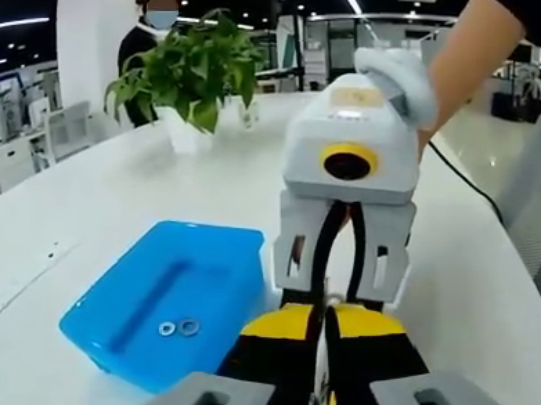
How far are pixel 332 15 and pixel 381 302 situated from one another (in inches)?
223.52

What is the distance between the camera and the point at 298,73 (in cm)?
194.7

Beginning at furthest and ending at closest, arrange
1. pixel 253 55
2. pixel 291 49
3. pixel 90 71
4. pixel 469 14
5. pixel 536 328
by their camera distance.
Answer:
pixel 90 71, pixel 291 49, pixel 253 55, pixel 469 14, pixel 536 328

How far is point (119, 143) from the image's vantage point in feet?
3.15

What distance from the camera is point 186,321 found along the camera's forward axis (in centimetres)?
23.8

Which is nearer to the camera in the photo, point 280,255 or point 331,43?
point 280,255

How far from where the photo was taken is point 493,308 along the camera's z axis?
0.619 feet

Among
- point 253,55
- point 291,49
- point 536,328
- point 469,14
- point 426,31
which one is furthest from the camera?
point 426,31

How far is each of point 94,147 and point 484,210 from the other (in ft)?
3.94

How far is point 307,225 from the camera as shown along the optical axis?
17.7cm

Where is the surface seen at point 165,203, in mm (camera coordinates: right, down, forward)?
(-176, 5, 467)

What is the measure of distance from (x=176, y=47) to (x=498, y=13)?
0.63 metres

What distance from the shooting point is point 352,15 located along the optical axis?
4.45 m

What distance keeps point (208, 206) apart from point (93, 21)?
123.95 inches

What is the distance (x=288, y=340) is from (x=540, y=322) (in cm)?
23.7

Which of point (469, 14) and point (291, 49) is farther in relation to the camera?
point (291, 49)

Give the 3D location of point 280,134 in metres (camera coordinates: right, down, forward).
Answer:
(0.025, -0.186, 0.788)

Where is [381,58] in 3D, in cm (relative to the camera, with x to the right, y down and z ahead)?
(5.7, -7.7, 13.4)

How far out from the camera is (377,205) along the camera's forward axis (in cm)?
16.9

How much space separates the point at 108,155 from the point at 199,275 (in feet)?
2.38

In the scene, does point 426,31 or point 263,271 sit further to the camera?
point 426,31

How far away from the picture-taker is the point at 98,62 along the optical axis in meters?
2.44

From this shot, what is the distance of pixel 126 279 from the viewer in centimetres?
24.5
